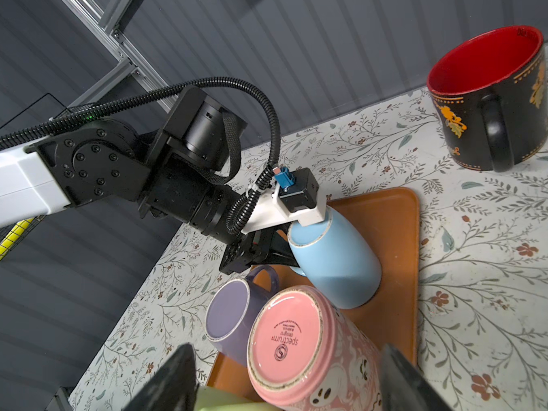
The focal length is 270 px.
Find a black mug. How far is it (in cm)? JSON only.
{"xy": [475, 100], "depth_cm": 27.7}
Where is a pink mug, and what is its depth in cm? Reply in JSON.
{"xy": [313, 359], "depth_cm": 19.2}
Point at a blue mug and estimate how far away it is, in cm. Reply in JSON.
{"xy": [337, 260], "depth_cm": 28.3}
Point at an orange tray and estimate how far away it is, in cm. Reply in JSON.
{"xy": [383, 214], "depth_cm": 38.4}
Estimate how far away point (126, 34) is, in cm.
76.1
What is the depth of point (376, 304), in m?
0.31
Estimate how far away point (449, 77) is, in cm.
34.3
